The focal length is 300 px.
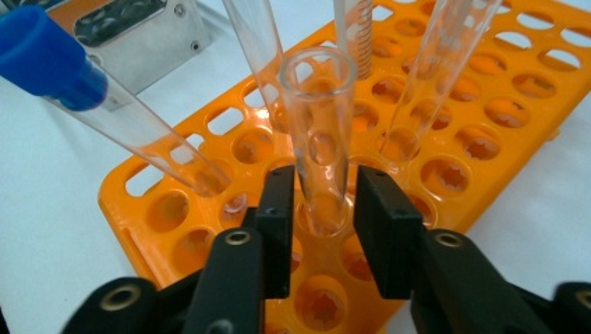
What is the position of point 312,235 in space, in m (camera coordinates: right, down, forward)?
(0.006, 0.023, 0.100)

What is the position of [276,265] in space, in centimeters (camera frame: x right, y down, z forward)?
(-0.4, 2.3, 7.0)

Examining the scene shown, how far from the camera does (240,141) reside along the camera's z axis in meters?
0.140

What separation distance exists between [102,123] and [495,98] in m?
0.153

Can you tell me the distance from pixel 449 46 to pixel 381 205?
0.165 ft

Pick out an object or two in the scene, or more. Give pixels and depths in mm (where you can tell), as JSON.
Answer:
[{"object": "uncapped clear tube", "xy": [319, 131]}, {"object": "orange rack", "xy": [488, 149], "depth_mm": 129}, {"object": "leaning blue-capped tube", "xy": [84, 89], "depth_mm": 69}]

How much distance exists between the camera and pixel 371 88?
0.146m

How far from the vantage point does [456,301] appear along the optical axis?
5.0 cm

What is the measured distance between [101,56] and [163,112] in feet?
0.171

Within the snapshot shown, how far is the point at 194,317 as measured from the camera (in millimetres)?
45

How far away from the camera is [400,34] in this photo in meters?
0.167

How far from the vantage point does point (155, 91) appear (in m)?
0.235

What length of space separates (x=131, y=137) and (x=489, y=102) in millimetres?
144

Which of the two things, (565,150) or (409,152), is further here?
(565,150)

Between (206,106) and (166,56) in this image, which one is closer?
(206,106)

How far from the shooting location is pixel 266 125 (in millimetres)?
141

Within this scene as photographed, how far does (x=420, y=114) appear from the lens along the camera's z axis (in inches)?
4.23

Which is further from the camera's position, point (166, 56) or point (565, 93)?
point (166, 56)
